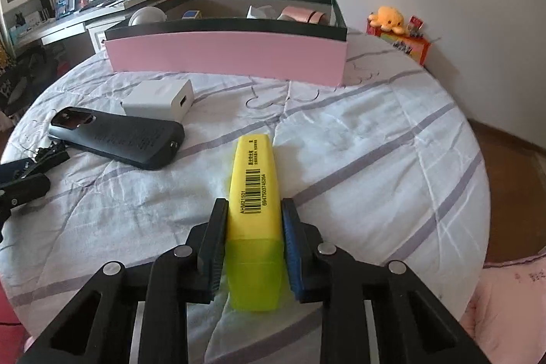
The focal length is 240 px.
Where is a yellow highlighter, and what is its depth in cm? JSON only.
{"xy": [253, 242], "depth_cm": 9.0}
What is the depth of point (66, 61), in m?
1.71
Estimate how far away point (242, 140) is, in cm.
14.7
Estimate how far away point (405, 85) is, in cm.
21.1
